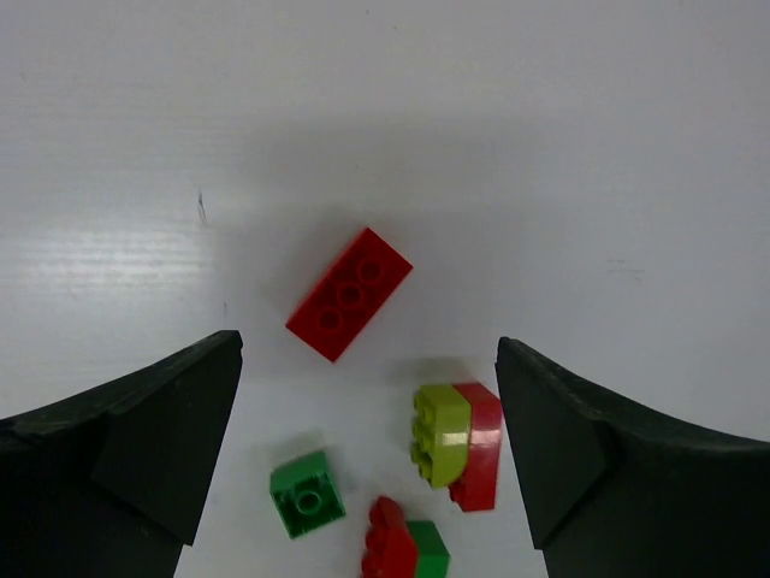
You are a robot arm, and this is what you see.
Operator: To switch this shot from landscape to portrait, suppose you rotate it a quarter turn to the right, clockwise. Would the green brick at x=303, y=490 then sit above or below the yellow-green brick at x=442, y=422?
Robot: above
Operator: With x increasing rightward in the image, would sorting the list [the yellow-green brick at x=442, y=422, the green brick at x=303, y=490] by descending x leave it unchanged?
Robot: yes
